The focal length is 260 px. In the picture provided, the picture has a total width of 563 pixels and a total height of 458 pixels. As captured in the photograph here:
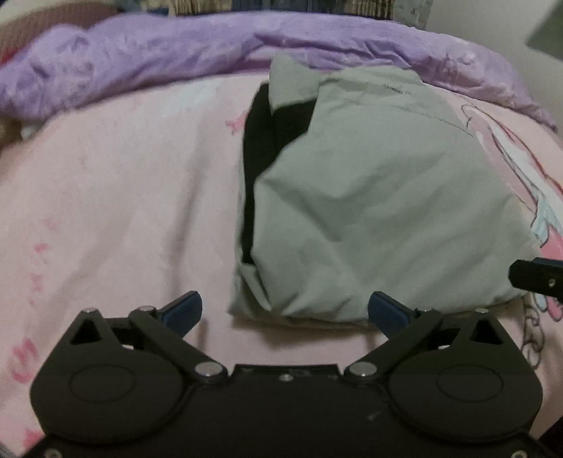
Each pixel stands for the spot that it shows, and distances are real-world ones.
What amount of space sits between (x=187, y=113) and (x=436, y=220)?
34.7 centimetres

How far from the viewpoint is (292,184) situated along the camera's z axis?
0.177 metres

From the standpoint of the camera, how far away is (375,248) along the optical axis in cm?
17.1

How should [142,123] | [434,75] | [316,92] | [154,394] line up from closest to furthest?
[154,394]
[316,92]
[142,123]
[434,75]

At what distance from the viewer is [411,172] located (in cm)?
19.1

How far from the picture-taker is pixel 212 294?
0.581 ft

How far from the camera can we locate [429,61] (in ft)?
1.501

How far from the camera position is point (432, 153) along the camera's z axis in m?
0.199

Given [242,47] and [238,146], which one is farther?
[242,47]

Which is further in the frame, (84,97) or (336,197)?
(84,97)

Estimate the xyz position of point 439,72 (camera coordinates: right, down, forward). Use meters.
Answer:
(0.358, -0.378, 0.471)

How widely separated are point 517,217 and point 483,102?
20.12 inches

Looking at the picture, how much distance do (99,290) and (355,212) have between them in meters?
0.207

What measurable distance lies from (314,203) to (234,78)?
384 millimetres

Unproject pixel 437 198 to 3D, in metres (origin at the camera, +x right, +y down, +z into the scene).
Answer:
(0.114, -0.025, 0.181)

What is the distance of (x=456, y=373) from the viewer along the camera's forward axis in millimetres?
50

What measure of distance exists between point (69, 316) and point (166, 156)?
0.201 meters

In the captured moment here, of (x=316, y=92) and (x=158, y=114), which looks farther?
(x=158, y=114)

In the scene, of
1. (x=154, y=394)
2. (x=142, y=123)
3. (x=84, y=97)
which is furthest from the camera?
(x=84, y=97)

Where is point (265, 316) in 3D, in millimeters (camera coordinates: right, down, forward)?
(-14, 50, 151)

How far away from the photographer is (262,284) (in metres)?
0.143

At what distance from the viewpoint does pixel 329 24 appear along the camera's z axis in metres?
0.557

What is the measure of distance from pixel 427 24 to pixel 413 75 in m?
2.263
